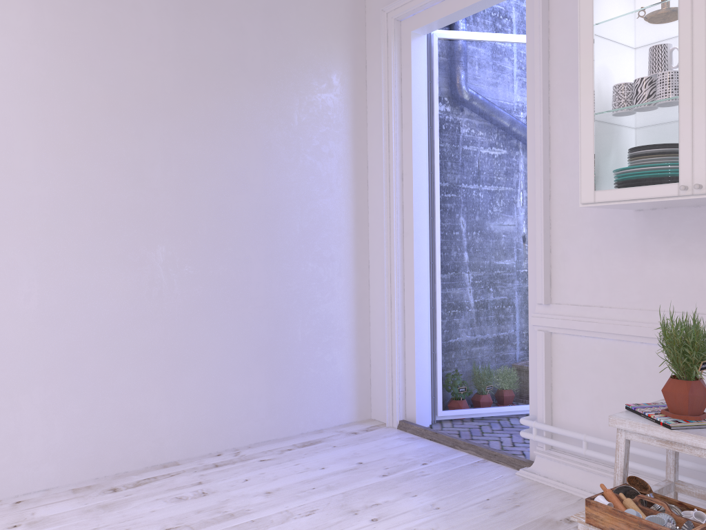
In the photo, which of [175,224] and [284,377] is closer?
[175,224]

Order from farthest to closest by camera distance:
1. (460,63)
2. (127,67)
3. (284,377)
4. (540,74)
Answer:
(460,63)
(284,377)
(127,67)
(540,74)

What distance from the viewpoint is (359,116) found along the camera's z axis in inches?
153

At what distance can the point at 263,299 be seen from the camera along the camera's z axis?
3.49 meters

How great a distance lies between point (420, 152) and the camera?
12.1 ft

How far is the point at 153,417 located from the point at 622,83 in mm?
2610

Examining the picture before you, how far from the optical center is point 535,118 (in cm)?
287

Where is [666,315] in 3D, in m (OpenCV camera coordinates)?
(1.24, 0.20, 2.41)

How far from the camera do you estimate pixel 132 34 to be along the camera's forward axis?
9.99 ft

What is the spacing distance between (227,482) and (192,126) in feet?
5.94

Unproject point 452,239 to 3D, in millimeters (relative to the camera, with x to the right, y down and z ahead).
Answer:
(622, -162, 3819)

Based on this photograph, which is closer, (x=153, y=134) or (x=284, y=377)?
(x=153, y=134)

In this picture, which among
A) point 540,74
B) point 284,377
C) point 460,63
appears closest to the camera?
point 540,74

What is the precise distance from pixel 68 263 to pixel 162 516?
1.23m

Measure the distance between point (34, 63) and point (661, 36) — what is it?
8.50 ft

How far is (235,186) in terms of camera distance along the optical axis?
11.1 ft

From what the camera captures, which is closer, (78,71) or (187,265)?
(78,71)

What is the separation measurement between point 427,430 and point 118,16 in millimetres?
2740

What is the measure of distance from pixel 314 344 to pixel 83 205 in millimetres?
1513

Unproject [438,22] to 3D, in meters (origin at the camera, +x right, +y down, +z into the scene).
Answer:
(0.49, -1.39, 3.50)

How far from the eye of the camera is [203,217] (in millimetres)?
3277

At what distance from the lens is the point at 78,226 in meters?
2.91

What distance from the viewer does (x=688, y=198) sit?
197 centimetres
